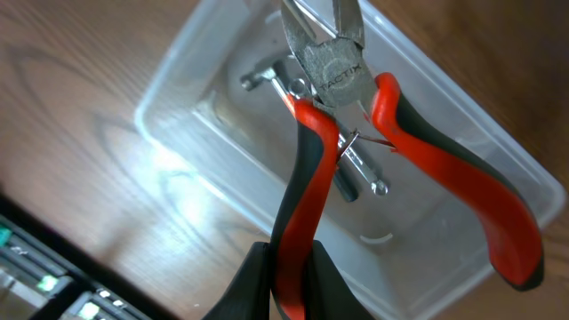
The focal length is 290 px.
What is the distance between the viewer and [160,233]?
365mm

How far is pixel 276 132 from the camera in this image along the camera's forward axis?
326mm

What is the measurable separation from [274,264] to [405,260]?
1.083 ft

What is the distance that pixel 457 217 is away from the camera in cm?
33.7

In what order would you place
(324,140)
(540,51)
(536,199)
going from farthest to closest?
(540,51) → (536,199) → (324,140)

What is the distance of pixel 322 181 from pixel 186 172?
28.4 cm

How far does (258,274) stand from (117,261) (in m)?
0.39

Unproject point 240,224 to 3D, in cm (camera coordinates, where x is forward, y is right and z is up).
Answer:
(35.6, -5.1, -8.1)

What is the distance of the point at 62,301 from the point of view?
1.156 feet

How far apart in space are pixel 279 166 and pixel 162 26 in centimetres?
19.6

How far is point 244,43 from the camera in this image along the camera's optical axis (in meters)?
0.30

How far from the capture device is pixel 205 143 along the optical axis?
1.089ft

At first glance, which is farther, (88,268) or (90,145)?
(88,268)

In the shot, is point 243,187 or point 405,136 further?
point 243,187

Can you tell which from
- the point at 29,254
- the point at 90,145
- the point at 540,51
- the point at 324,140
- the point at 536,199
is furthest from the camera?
the point at 29,254

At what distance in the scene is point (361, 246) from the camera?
357mm

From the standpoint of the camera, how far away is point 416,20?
0.949 feet

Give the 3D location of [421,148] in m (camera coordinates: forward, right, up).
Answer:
(0.090, 0.044, 0.003)

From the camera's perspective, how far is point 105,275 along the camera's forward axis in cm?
38.5

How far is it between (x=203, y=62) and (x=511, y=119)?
32.7 cm

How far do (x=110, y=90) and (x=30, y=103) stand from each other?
9.9 centimetres

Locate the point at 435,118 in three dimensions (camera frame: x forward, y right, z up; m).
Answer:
(0.312, 0.167, 0.044)
